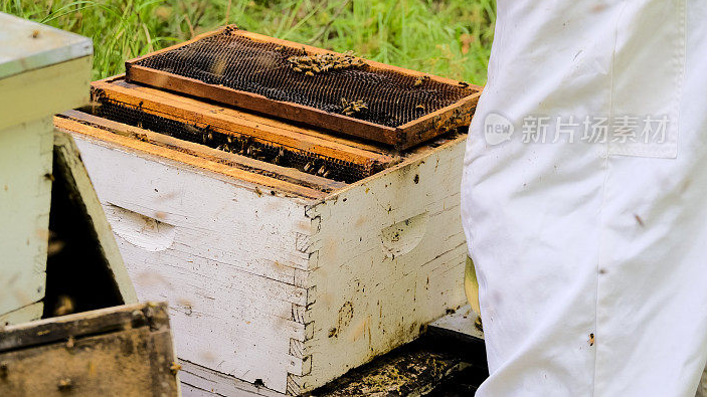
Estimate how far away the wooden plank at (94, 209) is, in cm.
354.2
